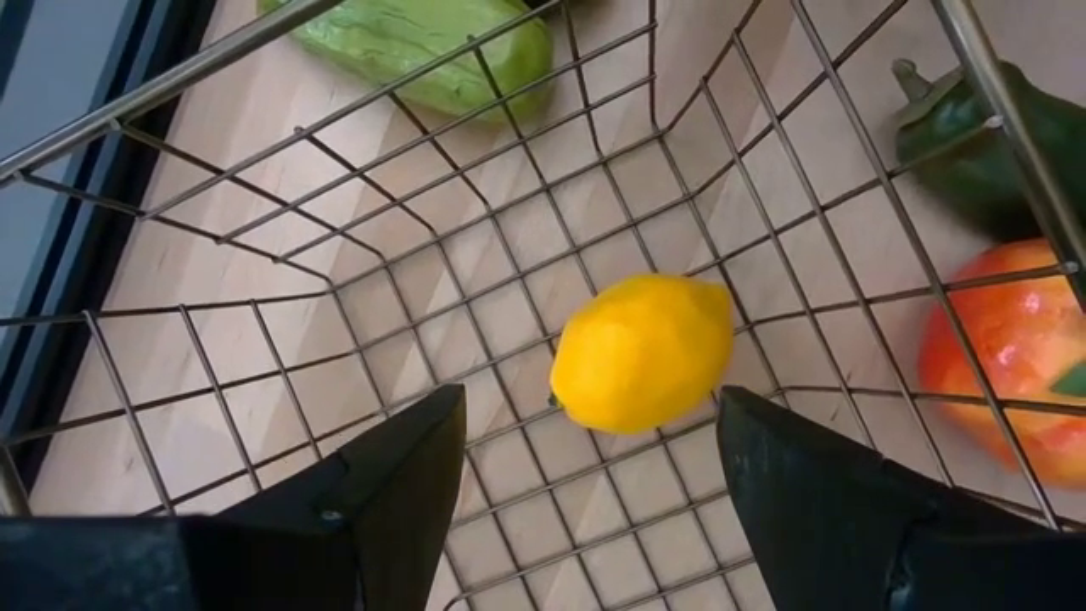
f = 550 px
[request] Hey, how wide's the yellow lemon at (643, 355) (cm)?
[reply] 6 centimetres
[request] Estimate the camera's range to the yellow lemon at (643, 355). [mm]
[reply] 182 millimetres
